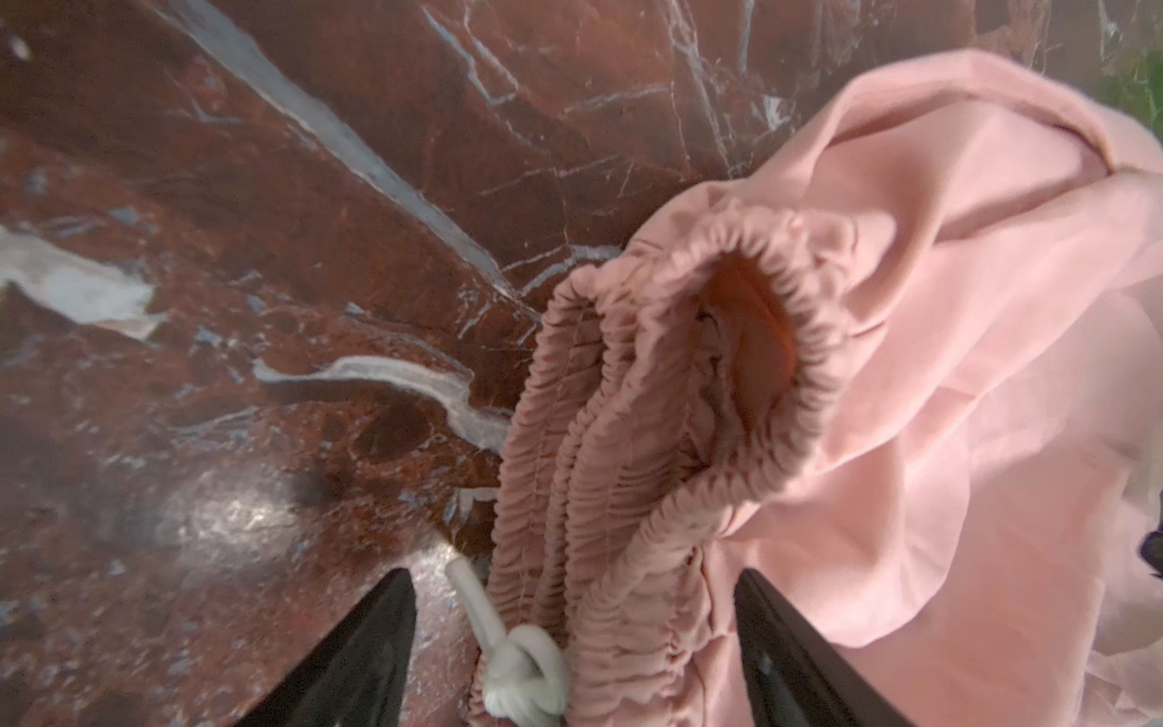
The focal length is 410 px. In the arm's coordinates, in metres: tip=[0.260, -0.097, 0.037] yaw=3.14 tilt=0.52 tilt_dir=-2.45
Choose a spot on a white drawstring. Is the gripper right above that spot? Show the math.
White drawstring: at (527, 672)
Where the gripper would land: (534, 529)
Error right in the image ~ -0.011 m
Error up in the image ~ -0.016 m
Image right, in the arm's axes = (cos(yaw), sin(yaw)) = (cos(3.14), sin(3.14)) = (-1.000, 0.002)
Image up, in the arm's axes = (-sin(yaw), cos(yaw)) = (-0.002, -1.000)
Move = error right * image right + error up * image up = -0.011 * (-1.000, 0.002) + (-0.016) * (-0.002, -1.000) = (0.011, 0.016) m
New position = tip + move = (0.260, -0.097) + (0.011, 0.016) = (0.271, -0.081) m
Length of the move = sqrt(0.011**2 + 0.016**2) = 0.019 m
Lined up (within 0.02 m)? 0.019 < 0.02, so yes
